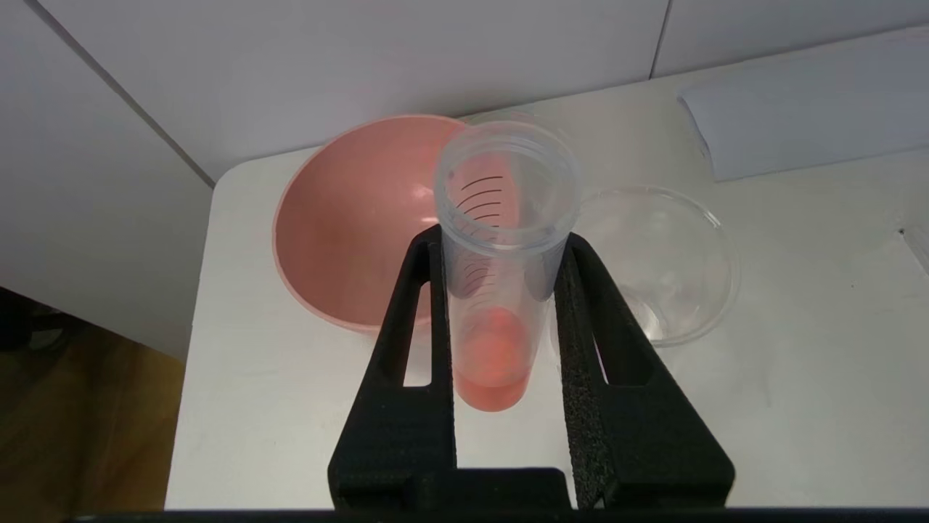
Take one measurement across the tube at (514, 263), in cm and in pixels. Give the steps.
True span ≈ 2.8 cm
Endpoints: (445, 271), (561, 259)
Span in the image = sqrt((561 - 445)^2 + (271 - 259)^2) = 117 px
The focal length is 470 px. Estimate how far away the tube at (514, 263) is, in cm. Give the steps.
Depth = focal length * true span / span in the image = 470 * 2.8 / 117 = 11.2 cm
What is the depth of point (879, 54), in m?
0.367
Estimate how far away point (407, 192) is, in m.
0.338
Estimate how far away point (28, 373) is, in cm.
121.0
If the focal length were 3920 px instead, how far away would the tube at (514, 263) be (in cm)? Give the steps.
Depth = focal length * true span / span in the image = 3920 * 2.8 / 117 = 93.8 cm
